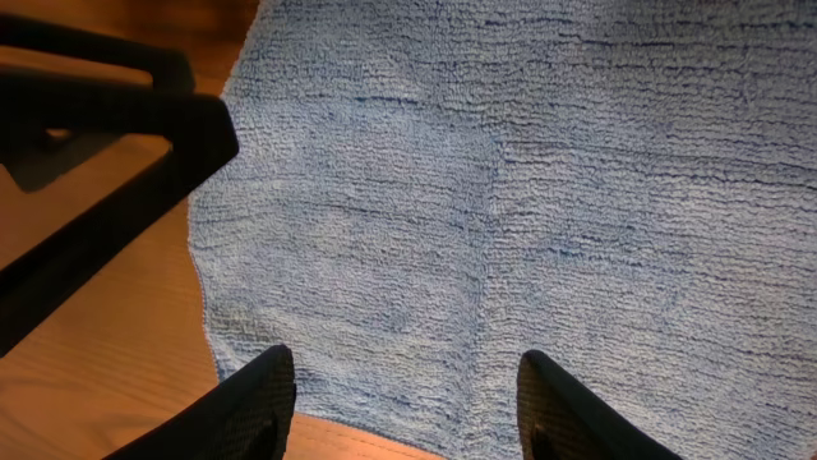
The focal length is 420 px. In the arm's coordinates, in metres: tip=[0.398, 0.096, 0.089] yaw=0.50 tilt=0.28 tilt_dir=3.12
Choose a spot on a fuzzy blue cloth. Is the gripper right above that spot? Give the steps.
Fuzzy blue cloth: pixel (517, 183)
Spot straight below the gripper: (458, 244)
Offset right in the picture ≈ 0.023 m
Offset up in the picture ≈ 0.030 m
Picture right, in the arm's axes = (cos(yaw), sin(yaw)) = (cos(0.50), sin(0.50)) = (0.878, 0.479)
Picture up, in the arm's axes = (-sin(yaw), cos(yaw)) = (-0.479, 0.878)
Move = offset right · picture right + offset up · picture up = 0.023 · (0.878, 0.479) + 0.030 · (-0.479, 0.878) = (0.006, 0.037) m
Goal = tip + move = (0.398, 0.096) + (0.006, 0.037) = (0.404, 0.133) m
Length of the move = √(0.006² + 0.037²) = 0.037 m
Lined up (within 0.02 m)? 0.037 ≥ 0.02, so no
